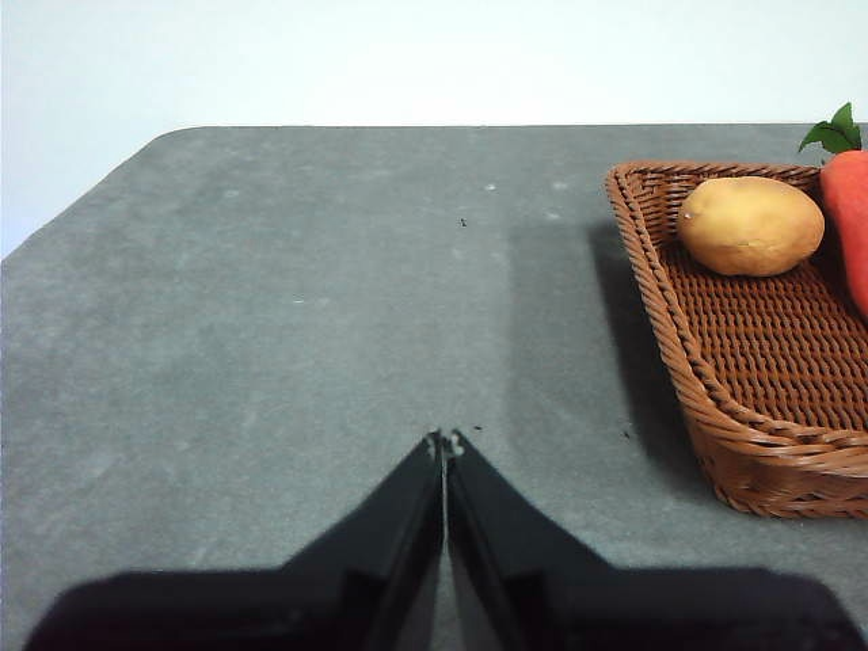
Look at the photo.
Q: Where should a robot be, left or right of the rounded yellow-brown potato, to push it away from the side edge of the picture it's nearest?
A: right
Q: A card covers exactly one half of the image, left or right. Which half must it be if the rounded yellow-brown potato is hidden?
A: right
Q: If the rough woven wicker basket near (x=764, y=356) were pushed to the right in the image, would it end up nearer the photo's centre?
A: no
